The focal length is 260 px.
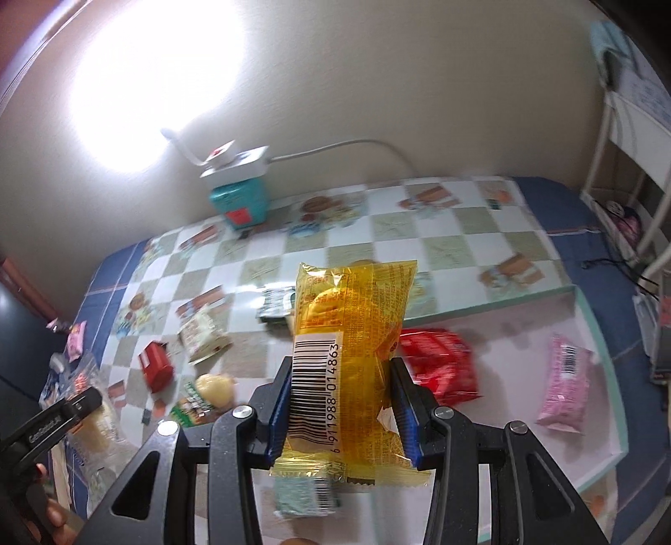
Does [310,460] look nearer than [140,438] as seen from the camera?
Yes

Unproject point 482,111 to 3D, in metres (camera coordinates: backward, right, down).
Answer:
(-0.308, 0.245, -0.316)

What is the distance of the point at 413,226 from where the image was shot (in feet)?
1.181

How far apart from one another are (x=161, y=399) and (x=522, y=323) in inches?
18.54

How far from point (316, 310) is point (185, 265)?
41.5 centimetres

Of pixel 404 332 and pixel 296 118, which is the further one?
pixel 296 118

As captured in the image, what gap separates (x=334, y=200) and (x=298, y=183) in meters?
0.080

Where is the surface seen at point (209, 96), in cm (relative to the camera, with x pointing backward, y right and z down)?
(-28.2, -21.0, -32.0)

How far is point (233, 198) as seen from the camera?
0.366 meters

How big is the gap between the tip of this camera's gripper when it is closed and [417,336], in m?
0.124

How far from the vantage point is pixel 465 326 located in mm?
258

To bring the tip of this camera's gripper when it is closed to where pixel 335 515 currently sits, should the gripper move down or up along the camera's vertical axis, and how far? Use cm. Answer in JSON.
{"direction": "down", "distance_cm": 17.0}

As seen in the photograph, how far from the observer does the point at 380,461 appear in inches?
3.37

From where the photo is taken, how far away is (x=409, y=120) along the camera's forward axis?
340mm

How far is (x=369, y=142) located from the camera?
0.375m

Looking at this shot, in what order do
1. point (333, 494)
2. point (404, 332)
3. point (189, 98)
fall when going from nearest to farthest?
point (333, 494) → point (404, 332) → point (189, 98)

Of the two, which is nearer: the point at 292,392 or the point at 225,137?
the point at 292,392

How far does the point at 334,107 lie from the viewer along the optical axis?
32.4cm

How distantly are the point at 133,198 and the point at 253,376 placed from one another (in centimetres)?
50.2

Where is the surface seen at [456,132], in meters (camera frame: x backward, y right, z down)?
(-0.349, 0.203, -0.283)

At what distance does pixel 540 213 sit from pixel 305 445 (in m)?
0.483

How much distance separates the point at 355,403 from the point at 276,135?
1.381 feet

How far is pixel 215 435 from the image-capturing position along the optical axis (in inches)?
2.37

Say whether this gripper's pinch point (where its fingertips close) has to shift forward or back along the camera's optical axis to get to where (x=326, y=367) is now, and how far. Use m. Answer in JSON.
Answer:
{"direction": "back", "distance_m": 0.037}

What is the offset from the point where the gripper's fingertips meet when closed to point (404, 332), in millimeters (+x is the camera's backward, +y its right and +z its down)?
(-109, 60, -1)

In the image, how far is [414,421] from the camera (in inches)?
2.78

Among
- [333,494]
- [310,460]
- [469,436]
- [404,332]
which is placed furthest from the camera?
[404,332]
